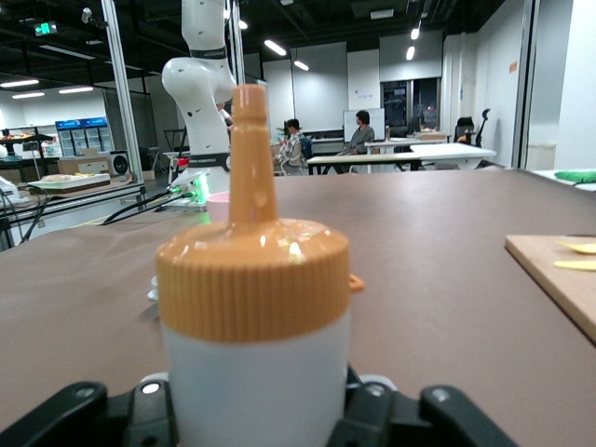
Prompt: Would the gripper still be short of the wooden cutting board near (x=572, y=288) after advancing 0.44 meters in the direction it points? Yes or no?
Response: No.

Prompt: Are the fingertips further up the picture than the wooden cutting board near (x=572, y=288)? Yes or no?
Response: No.

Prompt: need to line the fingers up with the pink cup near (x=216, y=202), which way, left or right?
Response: Left.

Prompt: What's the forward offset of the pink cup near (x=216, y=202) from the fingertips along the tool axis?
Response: 23.8 centimeters.

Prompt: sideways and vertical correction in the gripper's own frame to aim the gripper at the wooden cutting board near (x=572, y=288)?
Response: 29.7 centimeters right, 3.1 centimeters down.

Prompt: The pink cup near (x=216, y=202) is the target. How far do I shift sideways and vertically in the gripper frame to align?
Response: 7.8 centimeters left, 5.7 centimeters up.

